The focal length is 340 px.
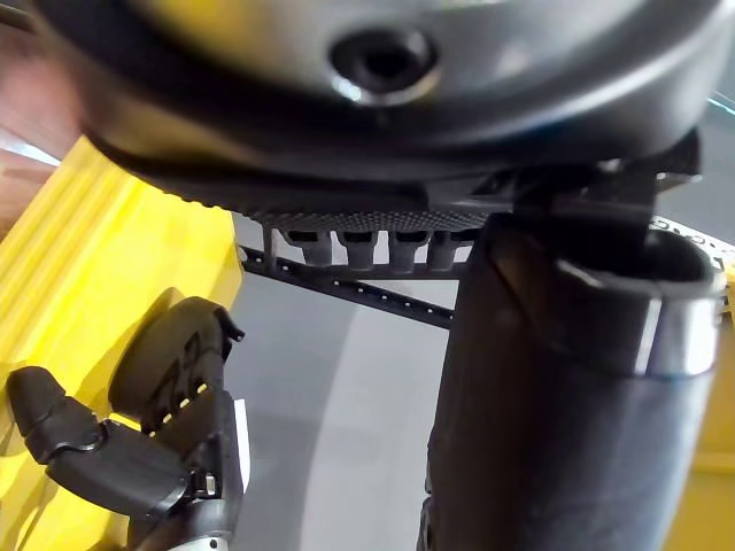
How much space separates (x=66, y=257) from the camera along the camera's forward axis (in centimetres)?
20.1

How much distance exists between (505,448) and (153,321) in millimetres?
349

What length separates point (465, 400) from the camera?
0.073 metres

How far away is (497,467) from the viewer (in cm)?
6.3

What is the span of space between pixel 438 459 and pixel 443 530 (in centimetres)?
1.8

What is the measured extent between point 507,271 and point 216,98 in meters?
0.051

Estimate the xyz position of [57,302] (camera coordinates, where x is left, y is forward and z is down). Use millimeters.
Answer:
(188, 197, 4)

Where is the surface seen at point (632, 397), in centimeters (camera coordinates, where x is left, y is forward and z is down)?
(-3.1, 4.4, 1.3)

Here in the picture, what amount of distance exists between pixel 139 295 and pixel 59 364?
3.34 inches

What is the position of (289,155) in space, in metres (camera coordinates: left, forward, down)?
(0.015, 0.053, -0.021)

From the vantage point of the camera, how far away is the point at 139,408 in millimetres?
281

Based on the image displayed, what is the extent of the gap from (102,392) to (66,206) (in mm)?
147

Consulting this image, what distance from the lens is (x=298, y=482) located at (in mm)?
619

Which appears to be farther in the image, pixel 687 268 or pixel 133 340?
pixel 133 340

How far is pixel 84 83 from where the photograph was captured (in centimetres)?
4.6

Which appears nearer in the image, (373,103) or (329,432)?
(373,103)

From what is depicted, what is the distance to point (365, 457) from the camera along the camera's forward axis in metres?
0.653

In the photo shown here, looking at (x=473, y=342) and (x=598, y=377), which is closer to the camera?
(x=598, y=377)

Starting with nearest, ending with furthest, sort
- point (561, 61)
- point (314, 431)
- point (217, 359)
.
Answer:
point (561, 61), point (217, 359), point (314, 431)

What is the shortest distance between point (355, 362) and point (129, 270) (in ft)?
1.596

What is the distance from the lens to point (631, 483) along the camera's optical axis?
0.052 meters

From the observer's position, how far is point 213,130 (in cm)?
5.1

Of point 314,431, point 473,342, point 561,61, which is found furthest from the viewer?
point 314,431
